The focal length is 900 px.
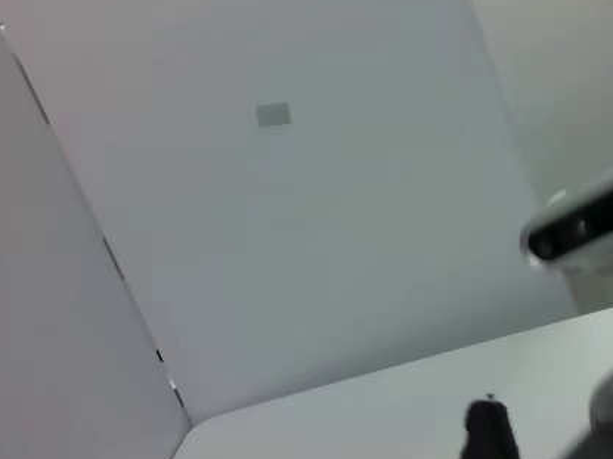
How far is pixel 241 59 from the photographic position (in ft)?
2.631

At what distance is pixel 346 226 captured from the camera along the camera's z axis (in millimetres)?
842

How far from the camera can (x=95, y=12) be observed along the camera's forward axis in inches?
31.53

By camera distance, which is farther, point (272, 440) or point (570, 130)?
point (570, 130)

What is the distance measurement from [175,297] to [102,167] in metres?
0.144

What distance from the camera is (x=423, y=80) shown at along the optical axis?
31.21 inches

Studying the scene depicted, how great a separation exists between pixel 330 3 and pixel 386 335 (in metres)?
0.318

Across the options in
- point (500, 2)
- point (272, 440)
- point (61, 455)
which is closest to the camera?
point (61, 455)

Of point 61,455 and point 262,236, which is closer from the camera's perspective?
point 61,455

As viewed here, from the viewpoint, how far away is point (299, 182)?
0.833m

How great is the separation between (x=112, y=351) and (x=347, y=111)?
305 millimetres

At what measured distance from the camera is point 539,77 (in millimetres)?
2077

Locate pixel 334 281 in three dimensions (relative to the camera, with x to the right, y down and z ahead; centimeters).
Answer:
(2.7, 5.0, 86.0)

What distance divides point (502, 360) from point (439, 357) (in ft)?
0.238

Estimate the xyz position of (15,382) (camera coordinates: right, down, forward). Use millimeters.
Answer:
(-213, 113, 671)

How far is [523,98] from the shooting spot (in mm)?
2100

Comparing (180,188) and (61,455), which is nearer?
(61,455)

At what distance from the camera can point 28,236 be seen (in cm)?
74.6

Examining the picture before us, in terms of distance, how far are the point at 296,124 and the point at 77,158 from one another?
207 millimetres

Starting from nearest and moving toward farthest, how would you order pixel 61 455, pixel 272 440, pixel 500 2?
pixel 61 455 → pixel 272 440 → pixel 500 2

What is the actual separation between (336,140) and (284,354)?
0.223 meters

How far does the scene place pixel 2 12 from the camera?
80.5cm

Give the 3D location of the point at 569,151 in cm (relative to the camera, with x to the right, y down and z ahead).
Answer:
(62.3, -18.6, 212.5)
